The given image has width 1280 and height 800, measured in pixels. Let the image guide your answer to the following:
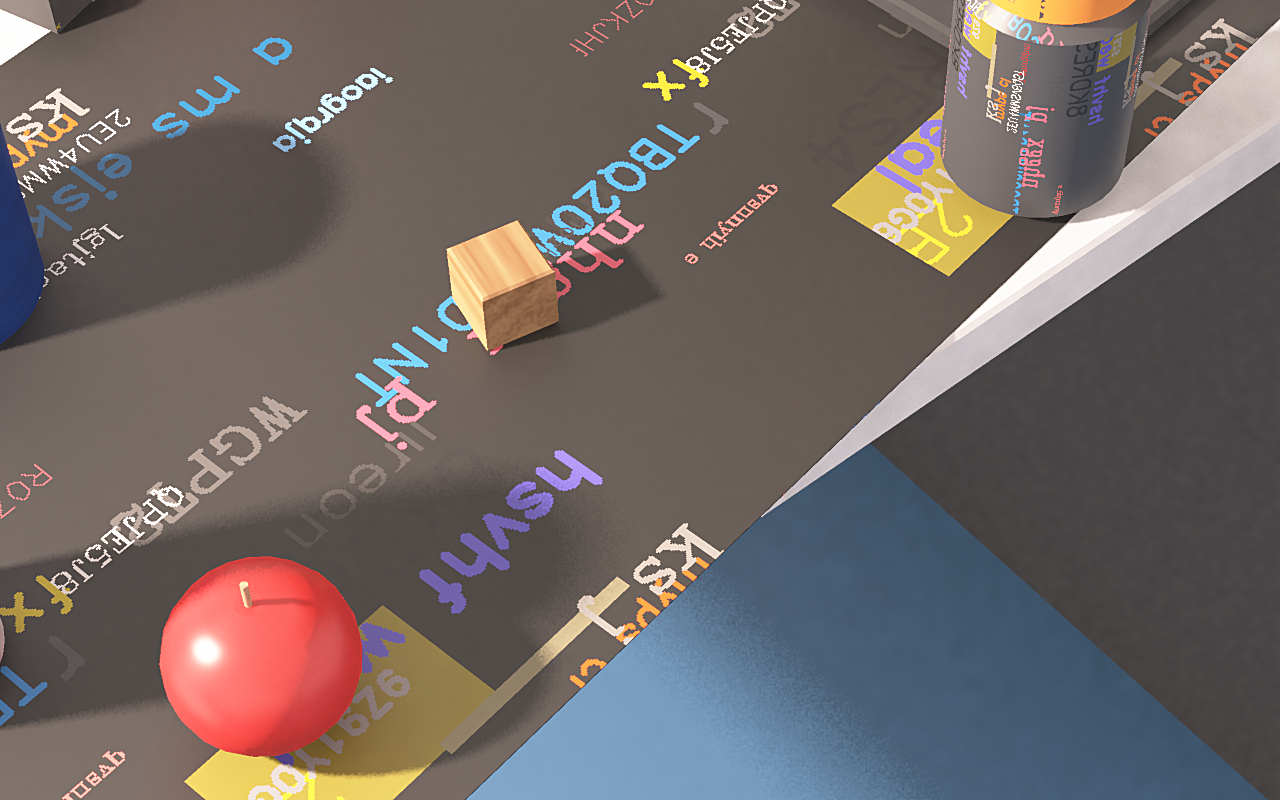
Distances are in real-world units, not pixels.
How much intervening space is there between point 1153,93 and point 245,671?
16.60 inches

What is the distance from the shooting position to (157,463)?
0.859 metres

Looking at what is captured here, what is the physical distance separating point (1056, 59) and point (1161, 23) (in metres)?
0.143

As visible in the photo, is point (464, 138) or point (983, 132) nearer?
point (983, 132)

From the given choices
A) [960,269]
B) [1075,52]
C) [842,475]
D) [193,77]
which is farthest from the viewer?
[842,475]

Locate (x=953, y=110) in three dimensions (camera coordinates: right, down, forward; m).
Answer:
(0.111, -0.102, 0.902)

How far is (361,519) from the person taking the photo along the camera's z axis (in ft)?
2.764

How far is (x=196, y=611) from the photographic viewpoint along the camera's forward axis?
2.485ft

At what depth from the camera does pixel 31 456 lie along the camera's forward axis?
862mm

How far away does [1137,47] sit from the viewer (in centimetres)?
86.6

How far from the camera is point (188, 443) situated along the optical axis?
86.4 cm

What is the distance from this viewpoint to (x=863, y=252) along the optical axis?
911mm

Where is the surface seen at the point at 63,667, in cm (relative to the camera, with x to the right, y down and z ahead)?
(-18.3, 8.5, 80.9)

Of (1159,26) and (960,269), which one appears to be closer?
(960,269)

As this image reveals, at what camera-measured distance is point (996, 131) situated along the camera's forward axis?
2.907 feet

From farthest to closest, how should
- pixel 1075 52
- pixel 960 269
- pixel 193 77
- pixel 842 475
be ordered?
pixel 842 475 → pixel 193 77 → pixel 960 269 → pixel 1075 52

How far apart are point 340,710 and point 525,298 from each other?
175 mm

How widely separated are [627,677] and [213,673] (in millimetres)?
1040

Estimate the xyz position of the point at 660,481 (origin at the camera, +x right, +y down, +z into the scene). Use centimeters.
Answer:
(0.7, 2.7, 84.9)

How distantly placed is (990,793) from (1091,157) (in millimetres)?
892

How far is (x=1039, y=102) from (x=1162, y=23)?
0.135 metres

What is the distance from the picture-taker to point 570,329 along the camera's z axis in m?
0.892

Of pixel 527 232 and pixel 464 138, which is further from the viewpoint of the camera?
pixel 464 138
